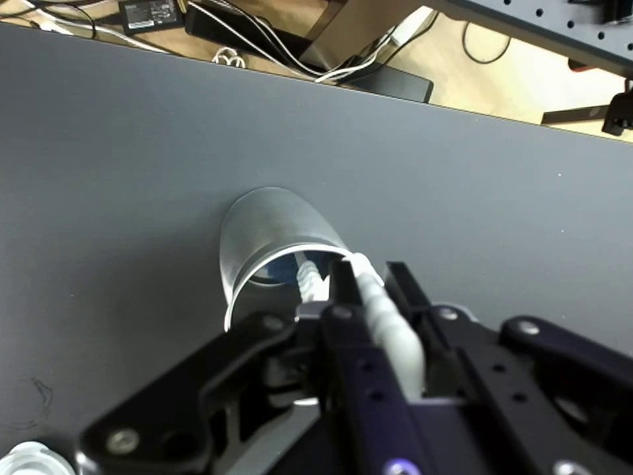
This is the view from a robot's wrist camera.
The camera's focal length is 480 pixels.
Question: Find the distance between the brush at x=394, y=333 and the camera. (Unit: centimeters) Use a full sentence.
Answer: Relative to the camera, the brush at x=394, y=333 sits at a depth of 13.2 cm.

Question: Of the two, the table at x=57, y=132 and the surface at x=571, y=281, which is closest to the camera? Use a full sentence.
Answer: Between the table at x=57, y=132 and the surface at x=571, y=281, the one more in the foreground is the table at x=57, y=132.

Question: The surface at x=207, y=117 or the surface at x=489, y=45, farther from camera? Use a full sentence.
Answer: Between the surface at x=489, y=45 and the surface at x=207, y=117, the one that lies farther from the camera is the surface at x=489, y=45.

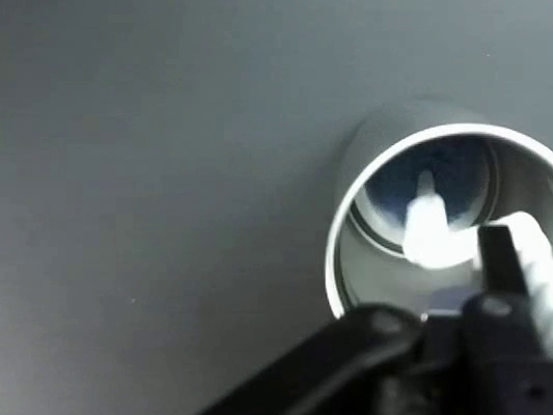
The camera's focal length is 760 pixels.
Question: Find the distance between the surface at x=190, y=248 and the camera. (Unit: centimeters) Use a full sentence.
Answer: Relative to the camera, the surface at x=190, y=248 sits at a depth of 47.7 cm.

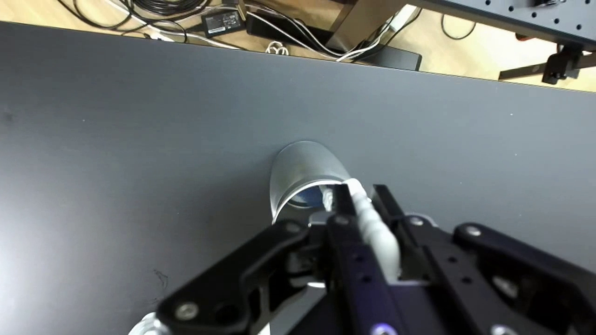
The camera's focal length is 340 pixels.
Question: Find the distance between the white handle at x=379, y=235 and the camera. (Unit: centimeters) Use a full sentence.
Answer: Relative to the camera, the white handle at x=379, y=235 sits at a depth of 13.1 cm.

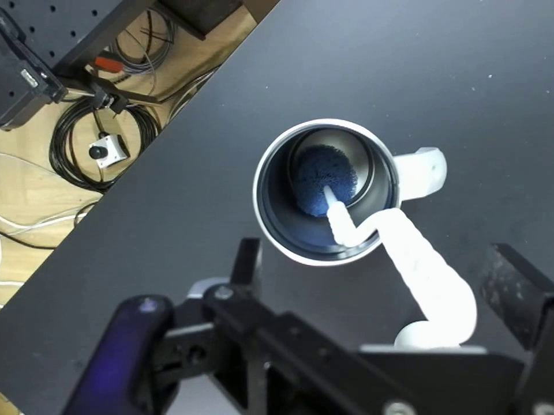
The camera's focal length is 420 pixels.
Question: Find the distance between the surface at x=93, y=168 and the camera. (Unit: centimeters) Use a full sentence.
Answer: Relative to the camera, the surface at x=93, y=168 sits at a depth of 131.0 cm.

